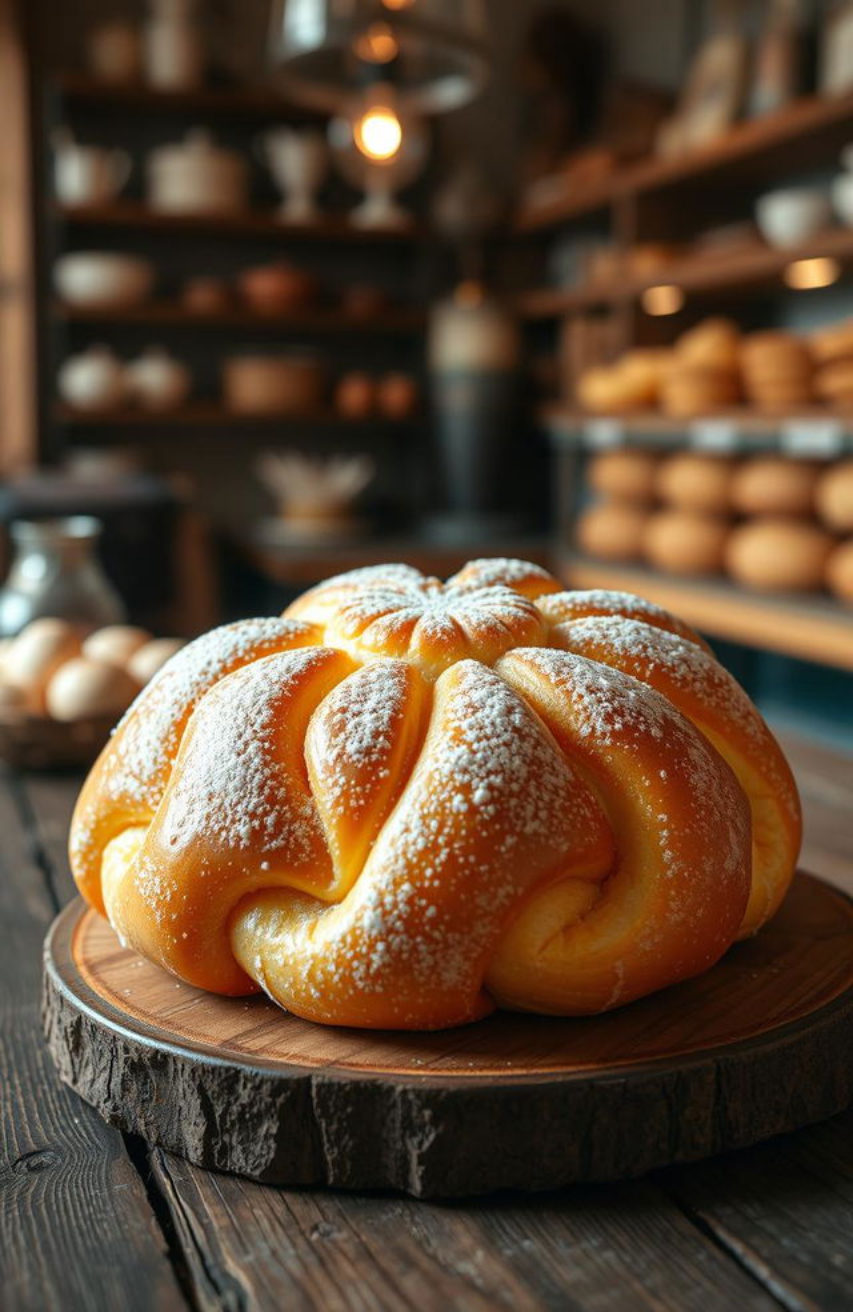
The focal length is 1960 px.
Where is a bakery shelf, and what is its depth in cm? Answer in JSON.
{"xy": [248, 319], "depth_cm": 416.5}
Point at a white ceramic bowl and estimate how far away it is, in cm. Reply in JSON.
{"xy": [101, 279], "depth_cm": 401.4}
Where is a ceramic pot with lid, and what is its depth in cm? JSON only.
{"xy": [273, 384], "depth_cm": 413.7}
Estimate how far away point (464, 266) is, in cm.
440.8
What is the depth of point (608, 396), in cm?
343.2
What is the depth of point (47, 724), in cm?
176.8
